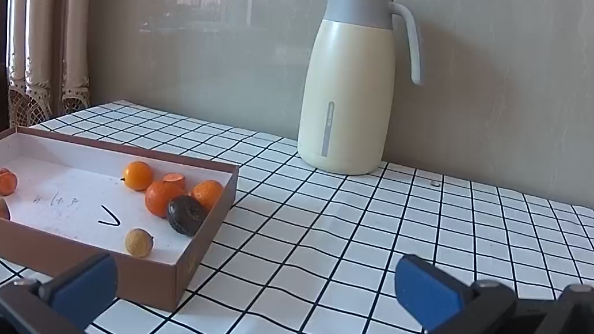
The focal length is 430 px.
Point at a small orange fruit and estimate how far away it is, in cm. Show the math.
Location: (160, 192)
Opposite edges: (150, 211), (170, 183)
Apparent size = sqrt((170 - 150)^2 + (211 - 183)^2) = 34 px
Real size: about 3.7 cm
Depth = focal length * real size / apparent size = 430 * 3.7 / 34 = 46.8 cm
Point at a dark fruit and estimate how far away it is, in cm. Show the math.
Location: (186, 215)
Opposite edges: (173, 229), (195, 200)
Apparent size = sqrt((195 - 173)^2 + (229 - 200)^2) = 36 px
Real size: about 3.7 cm
Depth = focal length * real size / apparent size = 430 * 3.7 / 36 = 44.2 cm
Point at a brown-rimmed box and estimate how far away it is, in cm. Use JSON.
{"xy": [45, 200], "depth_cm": 45.2}
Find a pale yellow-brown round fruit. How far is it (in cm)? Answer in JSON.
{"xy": [139, 243], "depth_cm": 37.2}
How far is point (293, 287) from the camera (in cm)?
36.7
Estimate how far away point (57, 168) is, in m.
0.532
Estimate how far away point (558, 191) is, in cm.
58.9
